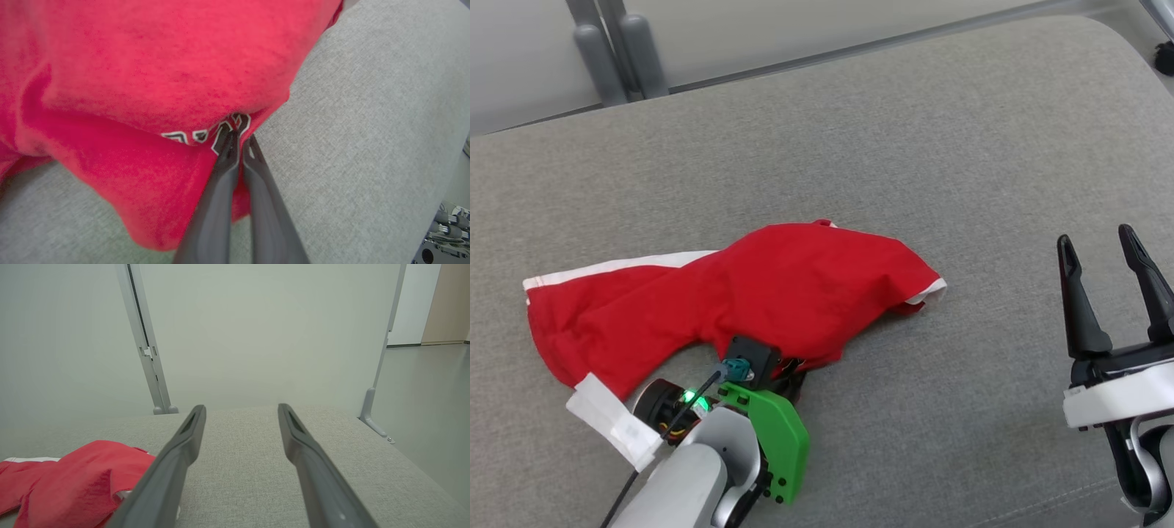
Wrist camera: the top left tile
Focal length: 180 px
Prompt: Is the spot at column 407, row 25 more than 34 cm from where the picture was taken? Reply YES or NO.
Response: NO

Prompt: Estimate depth: the spot at column 396, row 116. Tell me briefly.
Response: It's about 14.5 cm away.

Prompt: Tell me how far into the scene the spot at column 372, row 120 sits, measured from the camera. Tell me briefly.
Response: Approximately 13.7 cm.

Prompt: what depth is the spot at column 399, row 172 at
Tell me briefly.
Response: About 13.1 cm.

Prompt: Need depth of the spot at column 352, row 133 from the camera. Tell me briefly.
Response: It's roughly 12.9 cm from the lens.

Prompt: How far from the camera would you say the spot at column 328, row 67 is? Tell me briefly.
Response: It's about 14.4 cm away.

